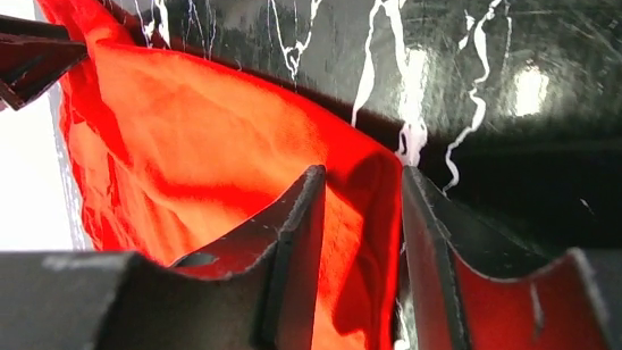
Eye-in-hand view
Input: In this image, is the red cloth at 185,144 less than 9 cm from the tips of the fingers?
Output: No
